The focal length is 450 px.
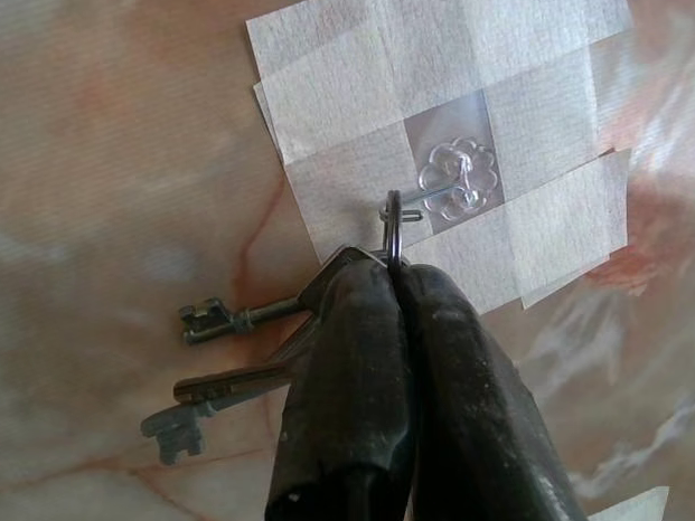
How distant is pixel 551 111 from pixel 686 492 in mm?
213

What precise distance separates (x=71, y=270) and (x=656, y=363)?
21.0 cm

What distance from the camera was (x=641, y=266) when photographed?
159 mm

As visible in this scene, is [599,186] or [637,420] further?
[637,420]

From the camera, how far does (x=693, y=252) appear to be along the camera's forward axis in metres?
0.16

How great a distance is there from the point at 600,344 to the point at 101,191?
0.17 metres

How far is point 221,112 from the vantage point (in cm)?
10.8

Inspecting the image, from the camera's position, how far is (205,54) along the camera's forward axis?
0.10 m

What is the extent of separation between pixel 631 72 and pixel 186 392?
0.525 ft

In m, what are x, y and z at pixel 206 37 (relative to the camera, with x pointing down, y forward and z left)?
(-0.051, 0.102, 0.032)

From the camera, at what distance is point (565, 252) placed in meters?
0.15

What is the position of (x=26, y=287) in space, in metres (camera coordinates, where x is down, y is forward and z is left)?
(0.007, 0.111, 0.080)

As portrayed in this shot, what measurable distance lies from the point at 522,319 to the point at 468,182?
0.06 metres

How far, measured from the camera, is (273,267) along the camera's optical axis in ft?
0.41

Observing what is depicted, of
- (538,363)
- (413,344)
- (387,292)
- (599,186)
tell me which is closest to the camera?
(413,344)

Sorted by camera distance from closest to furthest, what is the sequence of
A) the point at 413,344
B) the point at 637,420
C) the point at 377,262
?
the point at 413,344, the point at 377,262, the point at 637,420

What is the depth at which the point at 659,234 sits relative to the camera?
15.6cm

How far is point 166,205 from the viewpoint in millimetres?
113

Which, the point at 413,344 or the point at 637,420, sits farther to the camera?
the point at 637,420

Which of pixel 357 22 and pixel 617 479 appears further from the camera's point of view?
pixel 617 479

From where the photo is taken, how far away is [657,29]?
129 millimetres

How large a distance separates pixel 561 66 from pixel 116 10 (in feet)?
0.37

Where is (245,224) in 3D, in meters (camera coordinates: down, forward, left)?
(-0.010, 0.119, 0.027)
